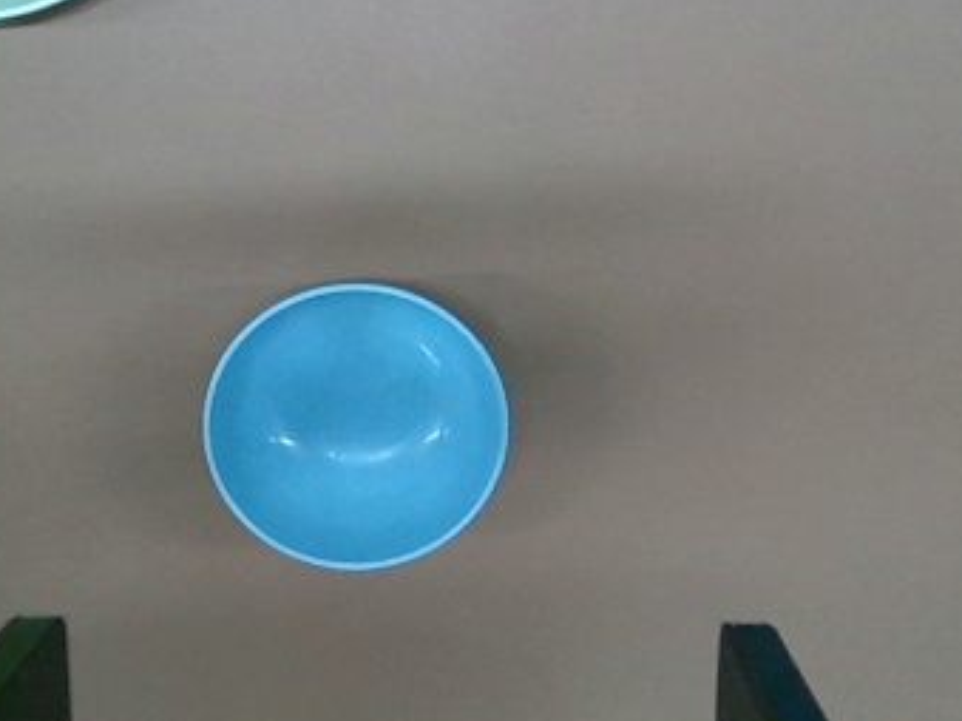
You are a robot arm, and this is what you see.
- Operator question: is the blue bowl seen at x=356, y=424 on the right of the gripper?
= no
